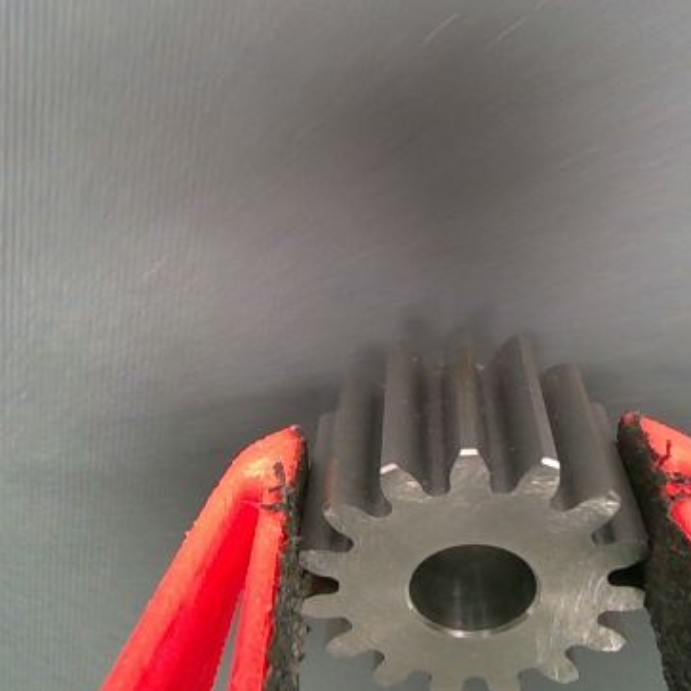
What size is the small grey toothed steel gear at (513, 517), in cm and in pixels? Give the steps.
True size ≈ 3.7 cm
Endpoints: (303, 532), (636, 509)
Size in pixels = √((636 - 303)² + (532 - 509)²) = 334 px
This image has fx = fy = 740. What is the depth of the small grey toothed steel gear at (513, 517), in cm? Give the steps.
Depth = focal length × true size / size in pixels = 740 × 3.7 / 334 = 8.2 cm
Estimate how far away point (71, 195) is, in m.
0.105
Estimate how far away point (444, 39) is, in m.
0.096
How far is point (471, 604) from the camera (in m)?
0.090
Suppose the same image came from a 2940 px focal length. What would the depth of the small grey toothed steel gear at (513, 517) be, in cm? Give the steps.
Depth = focal length × true size / size in pixels = 2940 × 3.7 / 334 = 32.6 cm
